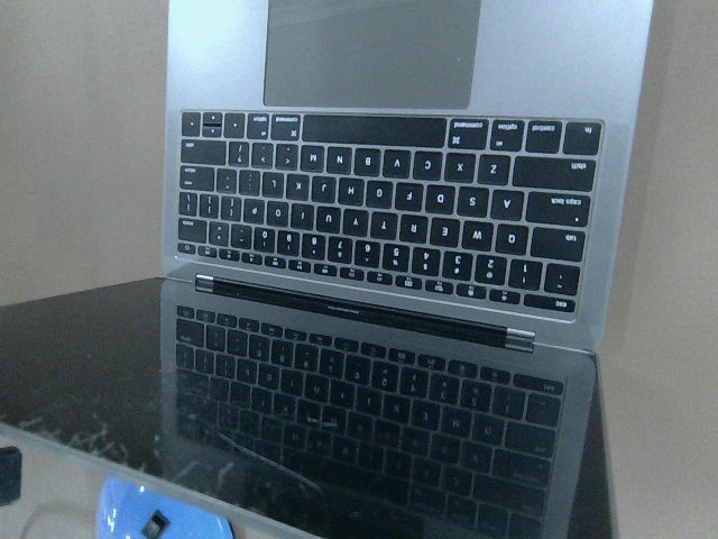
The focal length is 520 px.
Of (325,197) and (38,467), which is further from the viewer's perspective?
(38,467)

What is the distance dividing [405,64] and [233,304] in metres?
0.185

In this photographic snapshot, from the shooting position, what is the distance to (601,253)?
0.274 meters

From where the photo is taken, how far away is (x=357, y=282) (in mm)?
331

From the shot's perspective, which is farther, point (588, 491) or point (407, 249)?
point (407, 249)

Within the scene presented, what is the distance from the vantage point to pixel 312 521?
14.2 cm

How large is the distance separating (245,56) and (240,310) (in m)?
0.169

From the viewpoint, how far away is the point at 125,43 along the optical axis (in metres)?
0.394

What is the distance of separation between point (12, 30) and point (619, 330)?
525 millimetres

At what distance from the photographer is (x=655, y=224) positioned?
0.269m

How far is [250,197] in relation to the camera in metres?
0.356

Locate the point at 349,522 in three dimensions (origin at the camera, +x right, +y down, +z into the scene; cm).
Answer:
(-0.3, 6.9, 14.0)

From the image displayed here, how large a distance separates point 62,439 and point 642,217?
28.2 cm

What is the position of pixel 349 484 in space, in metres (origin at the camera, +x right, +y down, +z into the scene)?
(-0.003, 0.066, 0.158)

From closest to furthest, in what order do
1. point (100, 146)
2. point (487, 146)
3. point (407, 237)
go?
point (487, 146), point (407, 237), point (100, 146)

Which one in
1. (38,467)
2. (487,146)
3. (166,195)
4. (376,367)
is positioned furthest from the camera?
(38,467)

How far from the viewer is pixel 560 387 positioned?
0.779 feet

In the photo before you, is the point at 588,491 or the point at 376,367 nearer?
the point at 588,491

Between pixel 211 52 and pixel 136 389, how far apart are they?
9.38 inches

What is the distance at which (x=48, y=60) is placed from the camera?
429mm

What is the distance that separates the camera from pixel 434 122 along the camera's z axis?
0.300 meters

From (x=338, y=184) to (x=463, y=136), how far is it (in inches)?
3.28

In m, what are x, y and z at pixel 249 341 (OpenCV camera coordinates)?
(-0.061, 0.041, 0.287)
